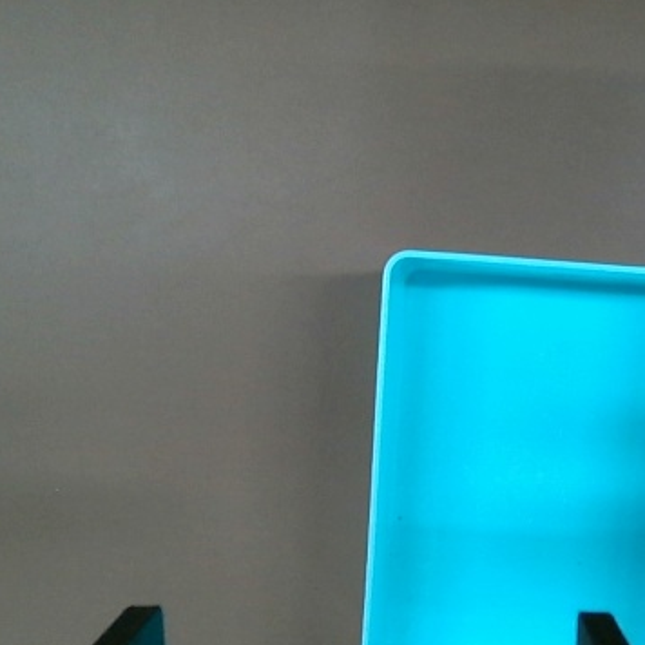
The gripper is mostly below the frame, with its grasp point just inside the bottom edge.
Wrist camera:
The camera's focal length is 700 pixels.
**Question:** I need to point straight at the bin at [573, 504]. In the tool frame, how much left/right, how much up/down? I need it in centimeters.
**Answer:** Right 13.0 cm, down 8.6 cm.

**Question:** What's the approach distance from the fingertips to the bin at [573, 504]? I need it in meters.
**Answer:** Approx. 0.365 m.

